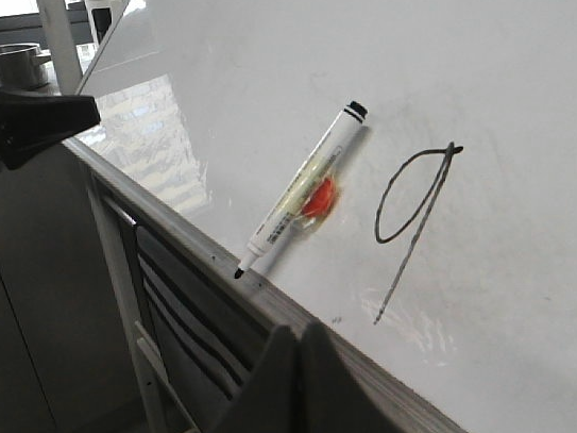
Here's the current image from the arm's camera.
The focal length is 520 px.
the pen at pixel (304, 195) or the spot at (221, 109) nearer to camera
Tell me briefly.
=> The pen at pixel (304, 195) is in front.
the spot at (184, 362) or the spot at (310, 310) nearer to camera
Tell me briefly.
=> The spot at (310, 310) is in front.
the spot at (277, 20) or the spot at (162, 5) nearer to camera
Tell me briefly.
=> The spot at (277, 20) is in front.
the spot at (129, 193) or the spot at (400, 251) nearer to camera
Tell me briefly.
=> The spot at (400, 251) is in front.
